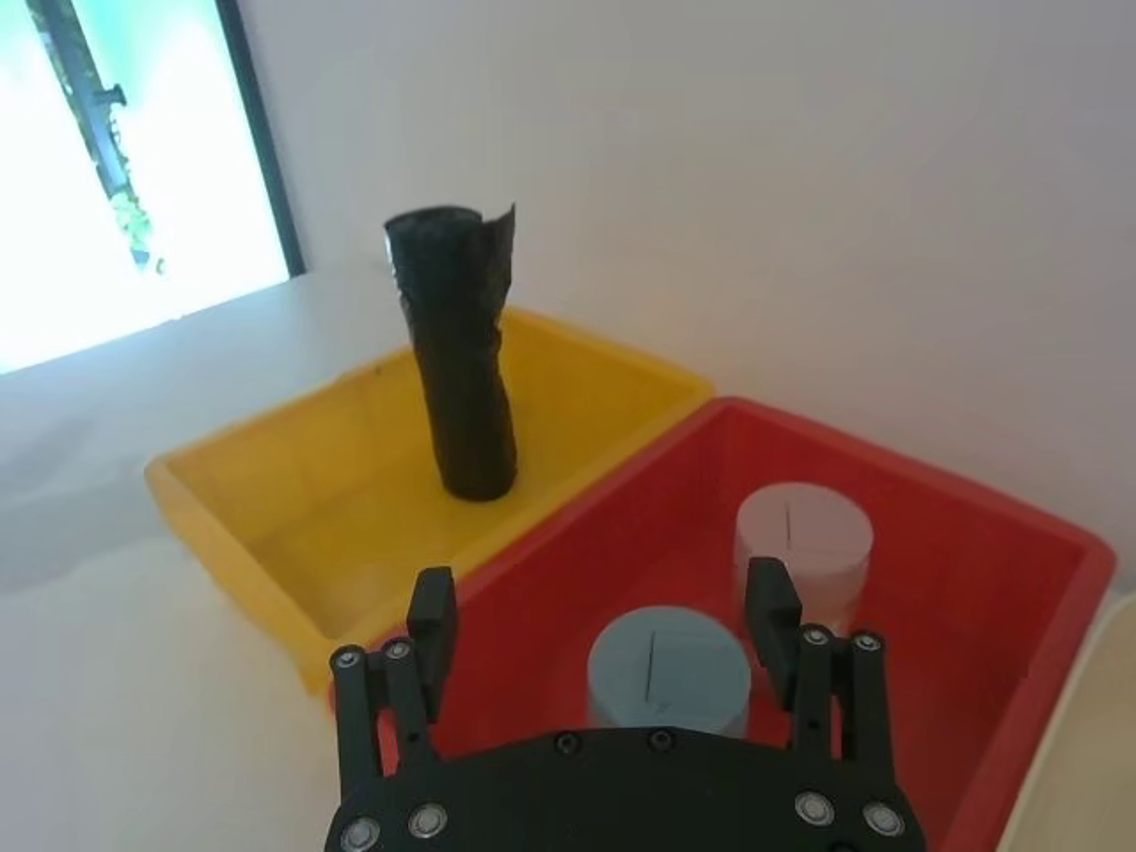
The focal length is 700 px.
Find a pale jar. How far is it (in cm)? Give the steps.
Location: (803, 542)
Endpoints: (736, 532), (867, 566)
Size in the image = sqrt((867 - 736)^2 + (566 - 532)^2) = 135 px
Physical size: about 4.7 cm
Distance = focal length * physical size / size in the image = 700 * 4.7 / 135 = 24.4 cm
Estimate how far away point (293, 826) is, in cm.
26.1
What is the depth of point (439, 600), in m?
0.158
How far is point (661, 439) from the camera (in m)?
0.338
